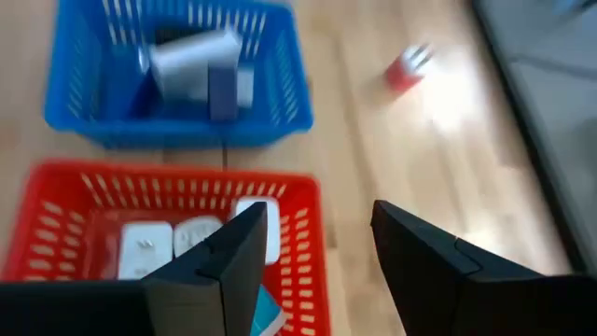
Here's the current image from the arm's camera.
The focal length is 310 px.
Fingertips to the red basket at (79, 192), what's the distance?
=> Around 5.9 inches to the red basket.
